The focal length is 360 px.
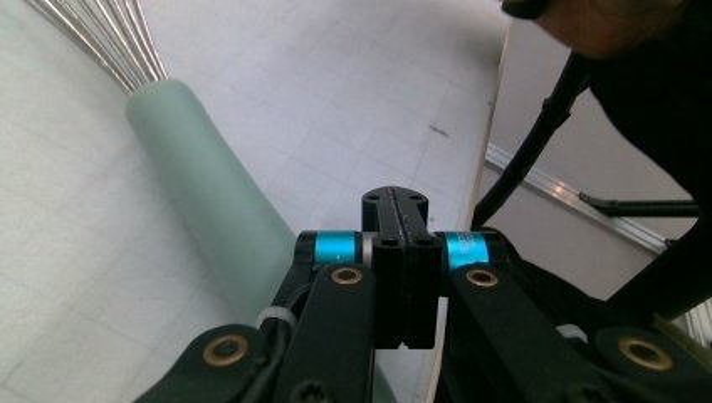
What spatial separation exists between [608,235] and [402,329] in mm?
1371

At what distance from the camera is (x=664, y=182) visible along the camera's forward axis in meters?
1.115

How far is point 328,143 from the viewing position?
0.501 feet

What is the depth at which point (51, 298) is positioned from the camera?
9.4 cm

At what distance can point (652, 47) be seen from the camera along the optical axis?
21.3cm

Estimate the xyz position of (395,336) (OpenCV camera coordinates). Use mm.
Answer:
(9, 31, 82)

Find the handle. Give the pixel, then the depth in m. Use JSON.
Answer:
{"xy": [209, 197], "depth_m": 0.088}

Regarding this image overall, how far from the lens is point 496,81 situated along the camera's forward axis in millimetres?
222

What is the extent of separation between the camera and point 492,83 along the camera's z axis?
0.220 metres

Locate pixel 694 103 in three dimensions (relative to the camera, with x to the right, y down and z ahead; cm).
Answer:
(19.3, -5.5, 20.5)

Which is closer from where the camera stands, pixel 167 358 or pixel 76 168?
pixel 167 358

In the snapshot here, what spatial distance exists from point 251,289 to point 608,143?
1.340 meters

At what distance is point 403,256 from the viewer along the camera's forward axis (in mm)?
80

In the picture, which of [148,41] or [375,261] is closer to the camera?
[375,261]

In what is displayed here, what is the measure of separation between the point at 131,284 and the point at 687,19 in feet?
0.950

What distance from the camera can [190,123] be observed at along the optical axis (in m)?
0.097

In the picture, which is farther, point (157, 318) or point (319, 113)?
point (319, 113)

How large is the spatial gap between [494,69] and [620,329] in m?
0.206
